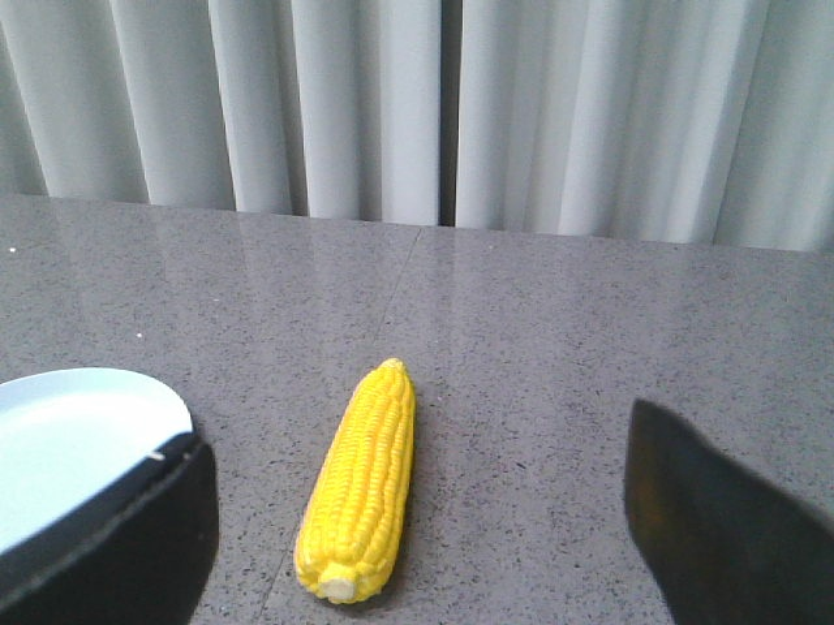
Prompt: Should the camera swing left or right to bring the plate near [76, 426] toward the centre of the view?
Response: left

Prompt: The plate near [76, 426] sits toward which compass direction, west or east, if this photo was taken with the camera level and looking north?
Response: west

